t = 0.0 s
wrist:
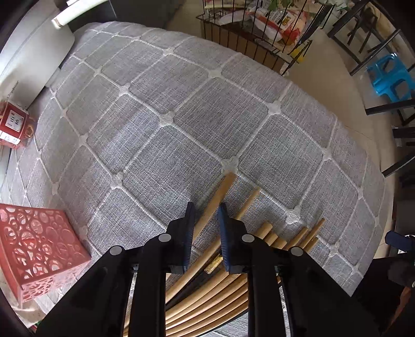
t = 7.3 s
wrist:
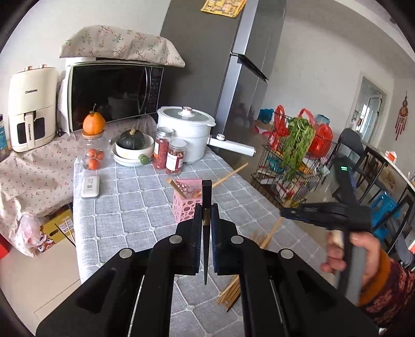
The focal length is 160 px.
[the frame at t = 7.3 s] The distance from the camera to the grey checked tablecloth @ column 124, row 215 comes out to 14.3 inches.
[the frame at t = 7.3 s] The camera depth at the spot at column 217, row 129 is 32.5 inches.
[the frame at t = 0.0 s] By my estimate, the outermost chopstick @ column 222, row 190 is 5.0 inches from the camera.
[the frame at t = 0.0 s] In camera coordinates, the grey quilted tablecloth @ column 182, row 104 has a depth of 5.5 inches.
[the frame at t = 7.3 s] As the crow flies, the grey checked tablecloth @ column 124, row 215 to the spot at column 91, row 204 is 4.3 inches.
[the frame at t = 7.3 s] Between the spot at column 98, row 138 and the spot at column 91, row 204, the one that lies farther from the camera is the spot at column 98, row 138.
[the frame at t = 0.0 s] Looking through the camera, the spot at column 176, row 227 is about 3.7 inches away.
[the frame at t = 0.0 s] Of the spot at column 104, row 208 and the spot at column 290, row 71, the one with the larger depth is the spot at column 290, row 71.
